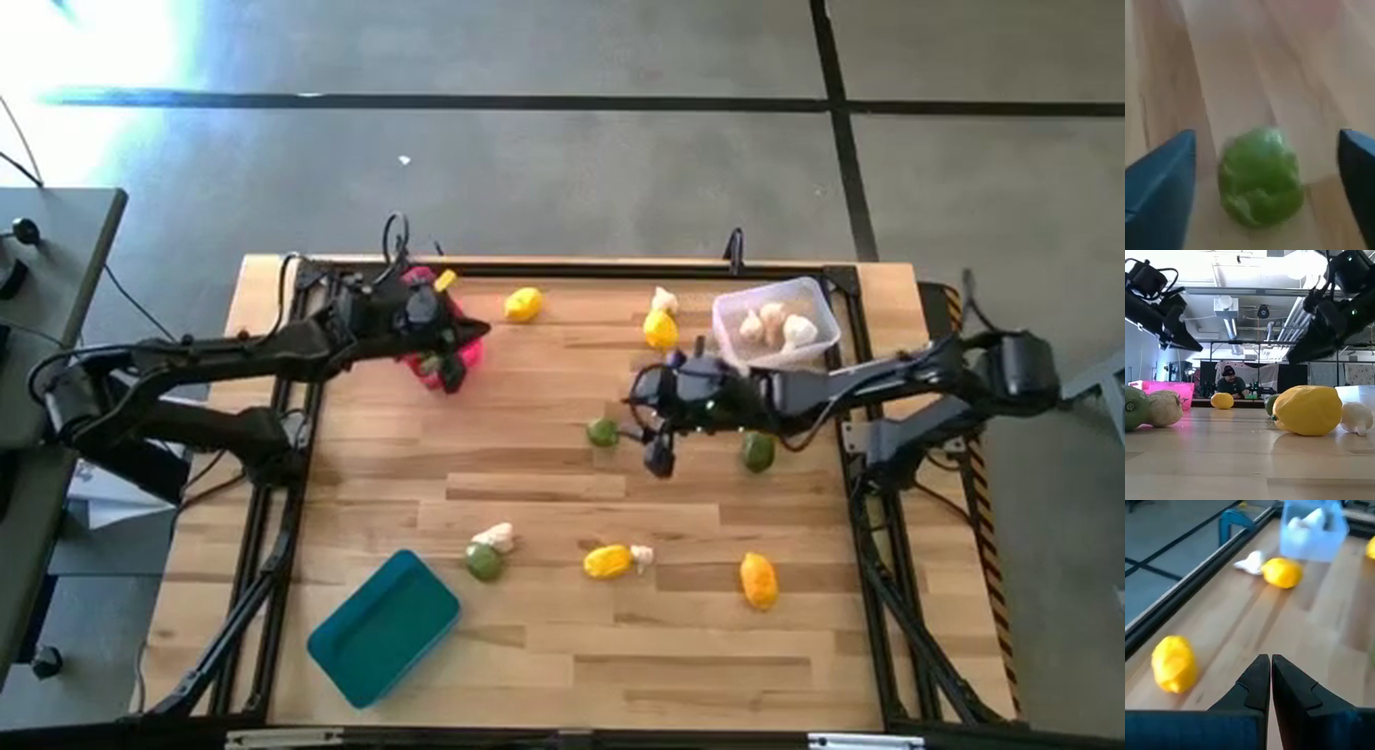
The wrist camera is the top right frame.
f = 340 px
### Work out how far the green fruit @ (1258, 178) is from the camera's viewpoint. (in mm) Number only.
163

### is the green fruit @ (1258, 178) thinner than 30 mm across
no

